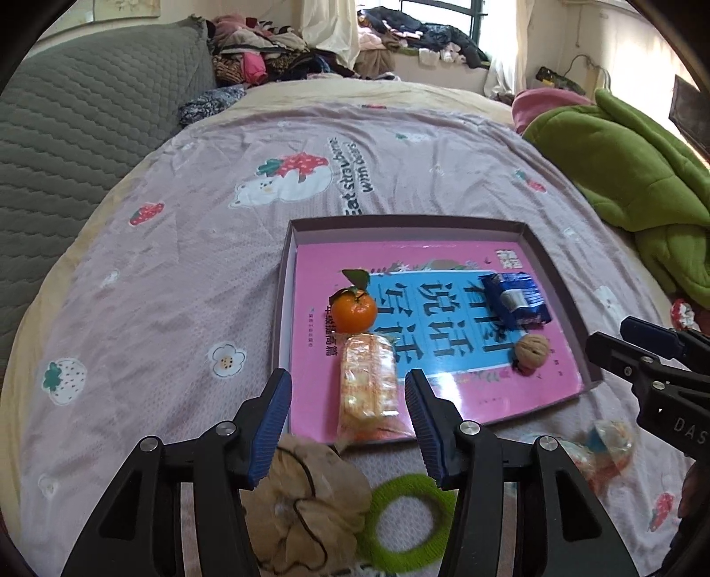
> Looking at this photo, what's the depth of the point at (201, 275)? Use a full sentence.
The point at (201, 275) has a depth from the camera of 0.270 metres.
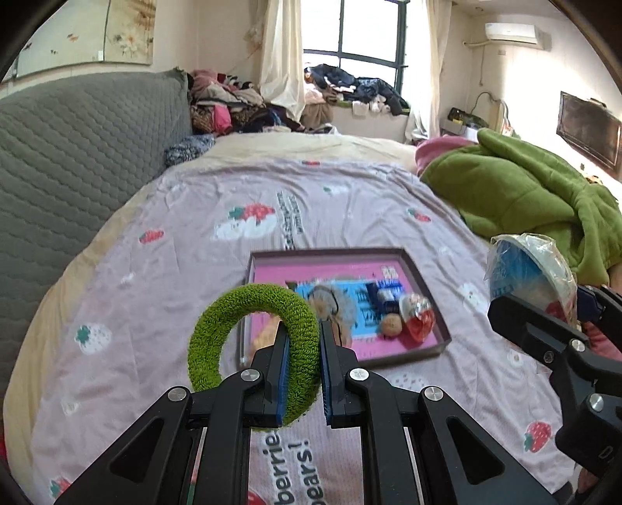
> Looking at this photo, what's the depth of the point at (247, 311)? Use a full sentence.
The point at (247, 311) has a depth from the camera of 0.123 metres.
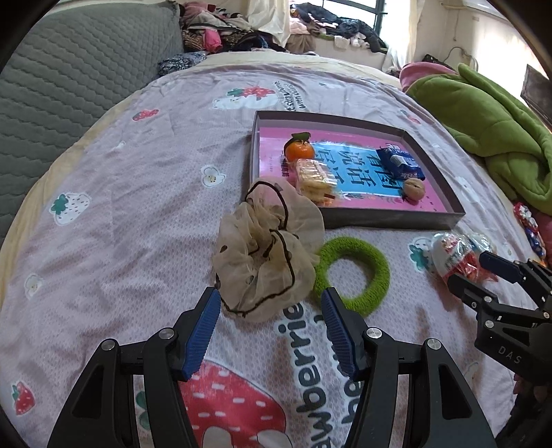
> Looking at this photo, what's the depth of the point at (184, 396)? Use a full sentence.
The point at (184, 396) has a depth from the camera of 0.113 metres.
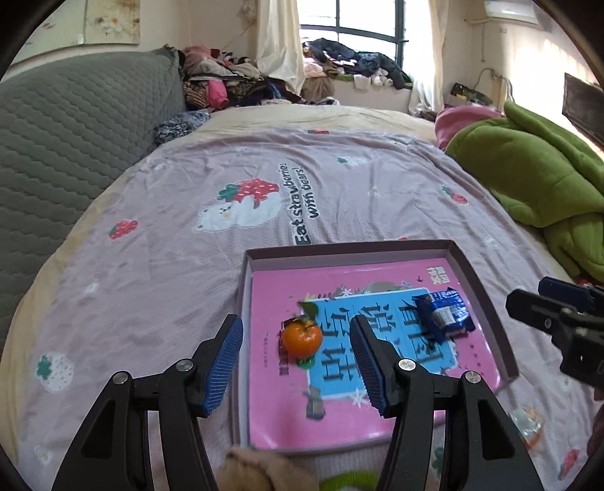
> Looking at this photo, what's the depth of the point at (436, 125)? Use a full sentence.
The point at (436, 125) has a depth from the camera of 0.624 metres.
